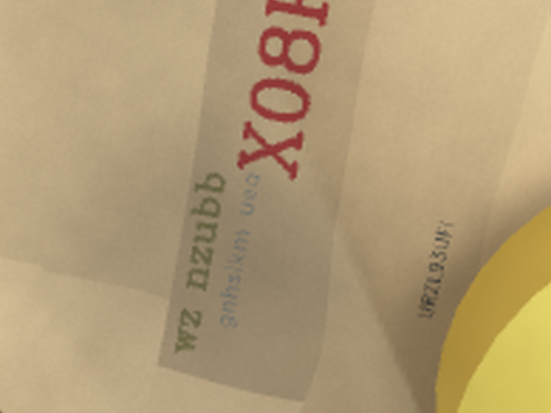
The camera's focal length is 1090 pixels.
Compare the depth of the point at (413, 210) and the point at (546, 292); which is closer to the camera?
The point at (546, 292).
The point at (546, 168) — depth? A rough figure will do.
About 9 in.
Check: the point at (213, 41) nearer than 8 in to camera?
No.
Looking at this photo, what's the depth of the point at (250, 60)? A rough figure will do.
About 10 in.
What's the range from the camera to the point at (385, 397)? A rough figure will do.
About 10 in.
